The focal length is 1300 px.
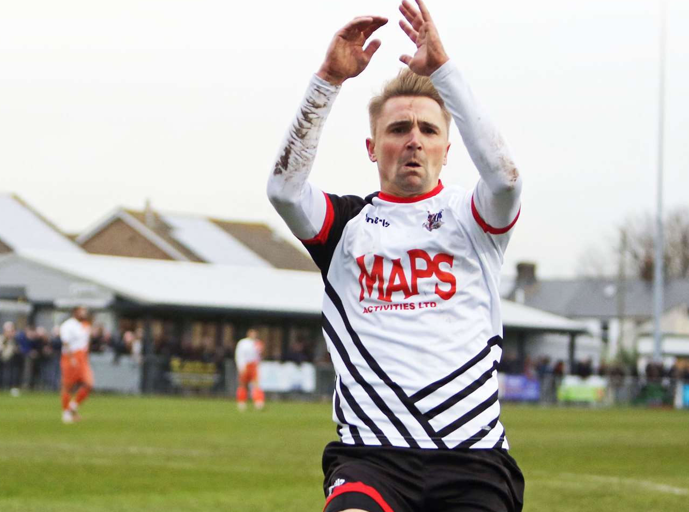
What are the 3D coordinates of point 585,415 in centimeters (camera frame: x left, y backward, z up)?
(-666, -3590, -441)

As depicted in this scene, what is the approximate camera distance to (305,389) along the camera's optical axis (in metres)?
43.3

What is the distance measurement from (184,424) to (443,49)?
794 inches

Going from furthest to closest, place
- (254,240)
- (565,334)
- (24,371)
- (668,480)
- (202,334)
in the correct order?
(254,240)
(565,334)
(202,334)
(24,371)
(668,480)

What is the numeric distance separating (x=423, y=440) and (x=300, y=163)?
3.38 feet

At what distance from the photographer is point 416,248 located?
438 cm

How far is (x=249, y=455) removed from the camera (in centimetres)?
1679

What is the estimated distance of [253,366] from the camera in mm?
34145

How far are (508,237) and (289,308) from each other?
4339cm

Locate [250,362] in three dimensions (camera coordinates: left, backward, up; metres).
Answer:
(2.46, -34.08, -2.79)

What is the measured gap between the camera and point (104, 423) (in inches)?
914

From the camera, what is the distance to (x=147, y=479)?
43.7 feet

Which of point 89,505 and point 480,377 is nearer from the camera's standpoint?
point 480,377

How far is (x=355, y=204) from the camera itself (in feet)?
15.3

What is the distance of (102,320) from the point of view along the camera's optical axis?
4559 centimetres

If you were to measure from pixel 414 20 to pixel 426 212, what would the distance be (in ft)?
2.14

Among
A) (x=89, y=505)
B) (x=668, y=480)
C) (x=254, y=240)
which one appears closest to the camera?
(x=89, y=505)

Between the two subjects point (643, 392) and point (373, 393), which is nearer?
point (373, 393)

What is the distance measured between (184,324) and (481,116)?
145 feet

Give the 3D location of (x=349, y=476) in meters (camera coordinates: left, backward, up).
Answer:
(-0.02, -4.11, -0.70)

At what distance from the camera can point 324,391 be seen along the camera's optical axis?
43776 mm

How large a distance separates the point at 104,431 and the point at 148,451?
4150 millimetres

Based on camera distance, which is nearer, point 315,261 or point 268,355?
point 315,261
